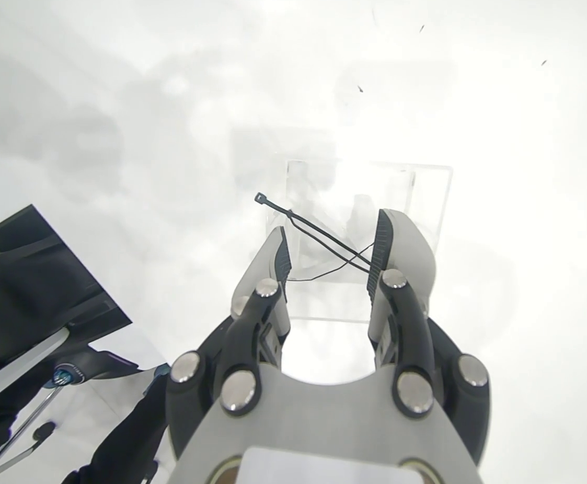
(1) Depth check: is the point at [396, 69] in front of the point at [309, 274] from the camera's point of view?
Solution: yes
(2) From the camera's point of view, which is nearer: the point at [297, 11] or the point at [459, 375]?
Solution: the point at [459, 375]
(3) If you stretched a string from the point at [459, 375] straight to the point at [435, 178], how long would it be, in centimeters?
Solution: approximately 12.4 centimetres
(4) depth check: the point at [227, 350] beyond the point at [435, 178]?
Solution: no
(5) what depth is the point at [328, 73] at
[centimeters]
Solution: approximately 13.2 centimetres
